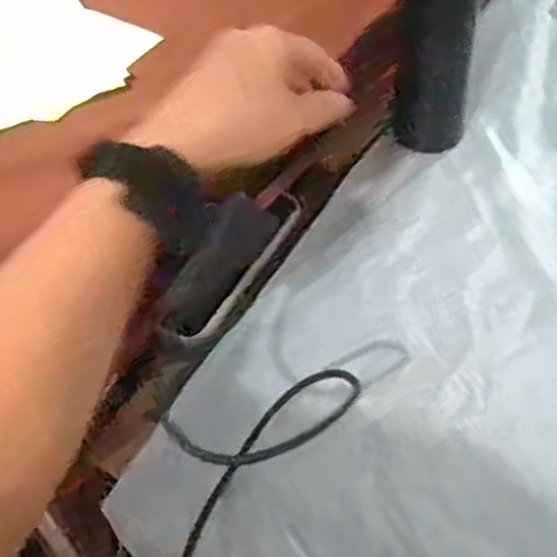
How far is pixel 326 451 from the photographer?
0.49 meters

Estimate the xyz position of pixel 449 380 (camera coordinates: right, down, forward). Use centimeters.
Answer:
(11.7, 6.9, 52.2)

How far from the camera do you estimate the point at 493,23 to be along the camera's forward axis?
76.2 cm

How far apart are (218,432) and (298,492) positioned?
6.6cm

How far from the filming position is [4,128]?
56.1 centimetres

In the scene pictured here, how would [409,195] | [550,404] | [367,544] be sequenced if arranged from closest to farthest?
[367,544] < [550,404] < [409,195]

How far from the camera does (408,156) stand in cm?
66.9

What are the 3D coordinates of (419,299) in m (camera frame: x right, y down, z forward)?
(0.106, 0.015, 0.569)

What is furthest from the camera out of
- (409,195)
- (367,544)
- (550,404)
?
(409,195)

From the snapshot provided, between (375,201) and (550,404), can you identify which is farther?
(375,201)

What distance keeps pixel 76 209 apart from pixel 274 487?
23.6 cm

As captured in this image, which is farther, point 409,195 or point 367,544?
point 409,195

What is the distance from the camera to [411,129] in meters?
0.66

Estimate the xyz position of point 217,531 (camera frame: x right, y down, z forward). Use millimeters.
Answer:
(-37, 151, 468)

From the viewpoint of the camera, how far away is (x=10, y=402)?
0.31m

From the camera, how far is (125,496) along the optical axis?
47.3cm

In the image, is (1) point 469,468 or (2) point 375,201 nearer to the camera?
(1) point 469,468

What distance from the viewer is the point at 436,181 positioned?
643 mm

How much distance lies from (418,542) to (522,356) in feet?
0.49

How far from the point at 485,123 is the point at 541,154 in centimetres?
5.6

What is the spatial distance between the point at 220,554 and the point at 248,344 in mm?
143

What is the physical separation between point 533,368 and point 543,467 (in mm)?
70

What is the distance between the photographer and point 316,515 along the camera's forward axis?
470 millimetres
